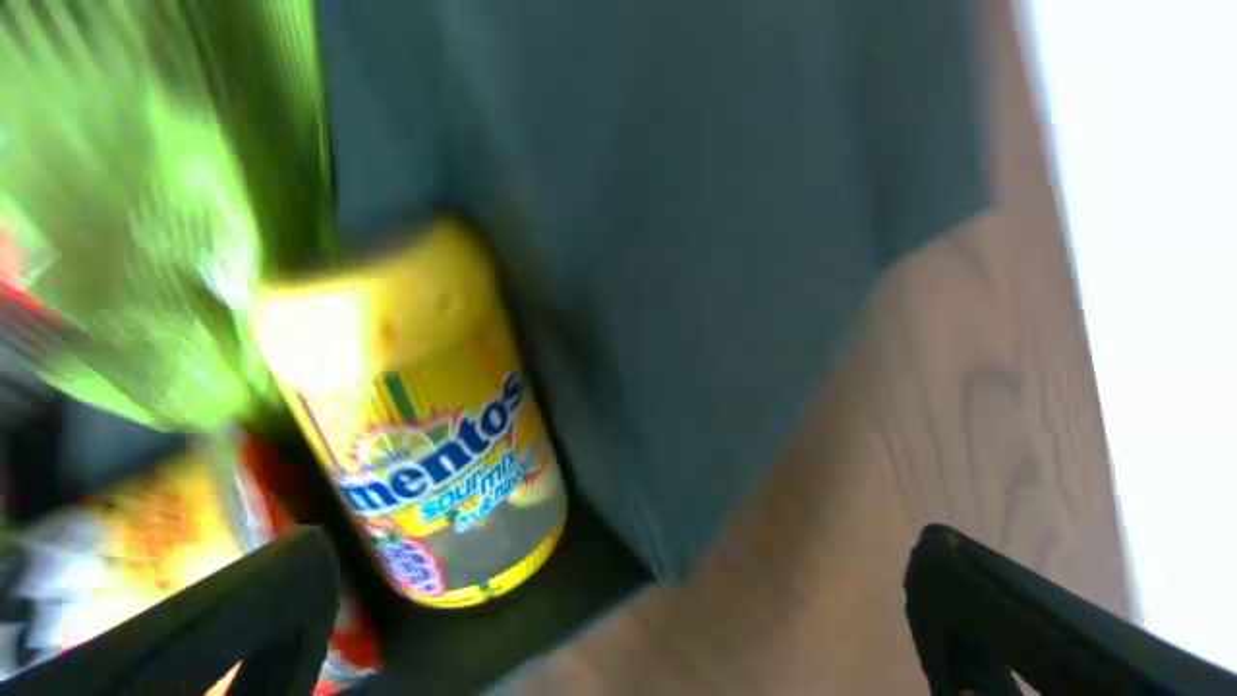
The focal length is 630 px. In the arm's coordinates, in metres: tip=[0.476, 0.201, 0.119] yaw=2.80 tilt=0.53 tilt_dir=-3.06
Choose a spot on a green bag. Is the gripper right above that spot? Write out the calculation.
Green bag: at (116, 194)
Spot straight below the gripper: (488, 440)
Error right in the picture ≈ -0.067 m
Error up in the picture ≈ 0.057 m
Picture right, in the arm's axes = (cos(yaw), sin(yaw)) = (cos(2.80), sin(2.80)) = (-0.942, 0.335)
Picture up, in the arm's axes = (-sin(yaw), cos(yaw)) = (-0.335, -0.942)
Move = error right × picture right + error up × picture up = -0.067 × (-0.942, 0.335) + 0.057 × (-0.335, -0.942) = (0.044, -0.076) m
Target = tip + move = (0.476, 0.201) + (0.044, -0.076) = (0.520, 0.125) m
Distance to move = √(0.044² + (-0.076)²) = 0.088 m
Lined up (within 0.02 m)? 0.088 ≥ 0.02, so no
